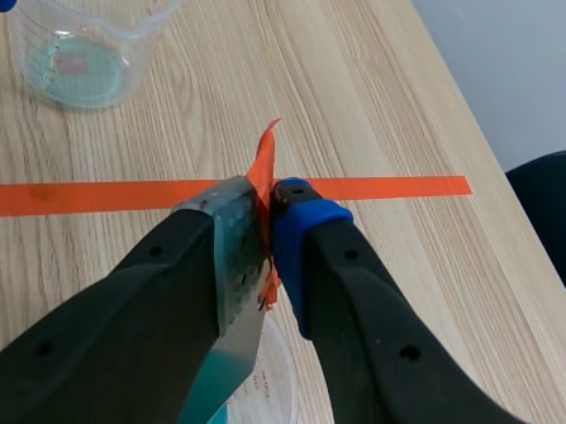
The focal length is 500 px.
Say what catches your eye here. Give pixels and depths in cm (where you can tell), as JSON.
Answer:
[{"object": "orange tag", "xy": [262, 160]}, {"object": "strip", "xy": [264, 187], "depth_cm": 12.6}]

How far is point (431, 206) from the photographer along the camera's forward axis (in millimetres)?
414

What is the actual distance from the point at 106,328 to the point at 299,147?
0.322 m

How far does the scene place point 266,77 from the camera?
1.332 feet

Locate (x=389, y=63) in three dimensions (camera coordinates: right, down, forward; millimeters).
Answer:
(108, -151, 493)

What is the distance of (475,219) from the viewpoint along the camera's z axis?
432 millimetres

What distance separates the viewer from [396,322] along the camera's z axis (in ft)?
0.238

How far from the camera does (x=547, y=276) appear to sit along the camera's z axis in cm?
43.7

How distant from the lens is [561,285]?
440mm

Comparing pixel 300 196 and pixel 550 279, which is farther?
pixel 550 279

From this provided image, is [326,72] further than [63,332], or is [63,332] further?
[326,72]

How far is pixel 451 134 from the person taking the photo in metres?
0.480

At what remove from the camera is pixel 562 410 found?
368 millimetres

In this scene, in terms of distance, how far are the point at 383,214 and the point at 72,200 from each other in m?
0.221

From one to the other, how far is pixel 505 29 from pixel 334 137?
641 millimetres

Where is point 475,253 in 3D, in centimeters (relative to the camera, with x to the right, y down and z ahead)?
(16.2, 3.5, 41.0)

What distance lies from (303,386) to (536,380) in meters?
0.200
